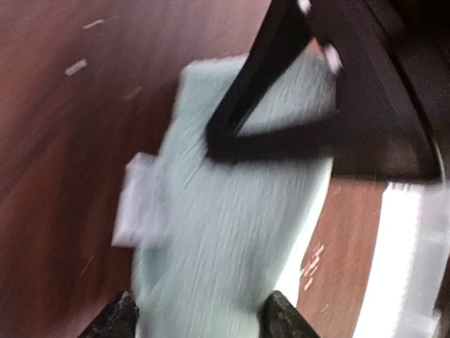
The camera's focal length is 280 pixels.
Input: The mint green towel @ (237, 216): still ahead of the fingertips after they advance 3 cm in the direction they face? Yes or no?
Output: No
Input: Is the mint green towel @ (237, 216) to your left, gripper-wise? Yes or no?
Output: No
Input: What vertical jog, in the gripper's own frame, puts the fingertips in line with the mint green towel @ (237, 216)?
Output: 2.8 cm up
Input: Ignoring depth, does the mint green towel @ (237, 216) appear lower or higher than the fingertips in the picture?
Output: Higher
